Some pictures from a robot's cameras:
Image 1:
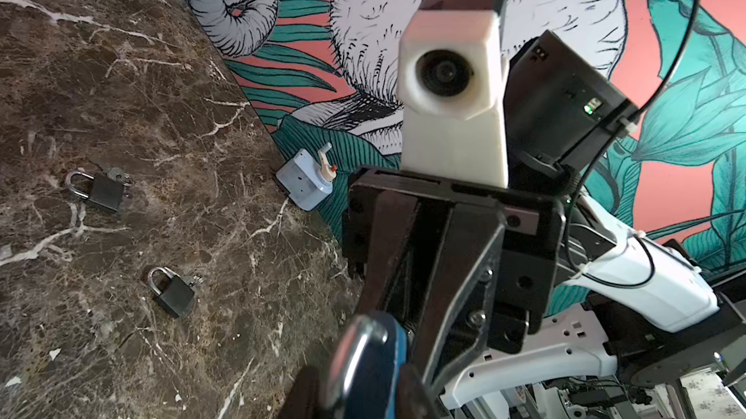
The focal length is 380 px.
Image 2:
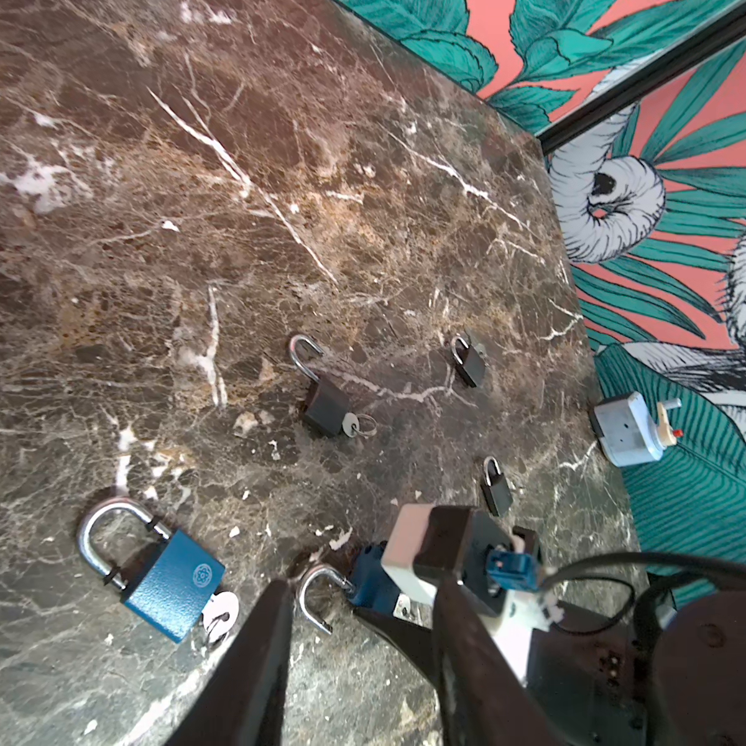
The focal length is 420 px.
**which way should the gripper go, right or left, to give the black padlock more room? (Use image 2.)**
left

